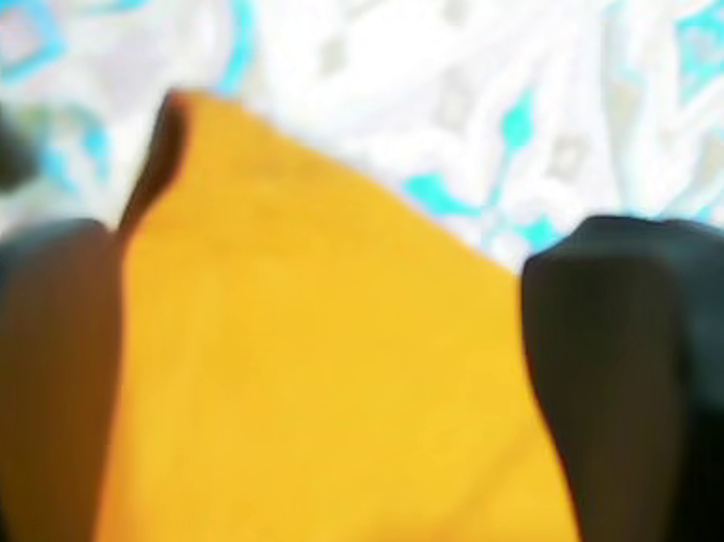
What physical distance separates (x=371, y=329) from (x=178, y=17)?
8.0 cm

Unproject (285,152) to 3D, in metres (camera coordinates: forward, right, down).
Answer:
(0.202, -0.015, -0.023)

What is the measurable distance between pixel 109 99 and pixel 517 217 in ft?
0.361

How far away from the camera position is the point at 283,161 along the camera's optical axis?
0.662ft

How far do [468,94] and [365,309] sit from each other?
0.053 m

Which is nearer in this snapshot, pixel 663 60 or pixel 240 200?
pixel 240 200

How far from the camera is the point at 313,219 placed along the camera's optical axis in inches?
8.25

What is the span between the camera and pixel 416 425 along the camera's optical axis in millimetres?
242

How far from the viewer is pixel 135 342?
19.1 centimetres

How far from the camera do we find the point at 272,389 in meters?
0.213

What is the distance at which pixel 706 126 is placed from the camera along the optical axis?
0.289m

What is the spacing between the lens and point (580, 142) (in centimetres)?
25.8

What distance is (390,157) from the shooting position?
219 millimetres

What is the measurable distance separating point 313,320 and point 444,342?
4.1 centimetres

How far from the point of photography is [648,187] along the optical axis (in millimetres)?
280

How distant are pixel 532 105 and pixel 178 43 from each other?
0.094m

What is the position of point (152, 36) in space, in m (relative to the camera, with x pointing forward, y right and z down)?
(0.181, -0.036, -0.040)

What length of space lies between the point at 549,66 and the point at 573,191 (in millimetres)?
34

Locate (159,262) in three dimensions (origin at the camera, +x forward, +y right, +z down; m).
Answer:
(0.190, -0.038, -0.001)
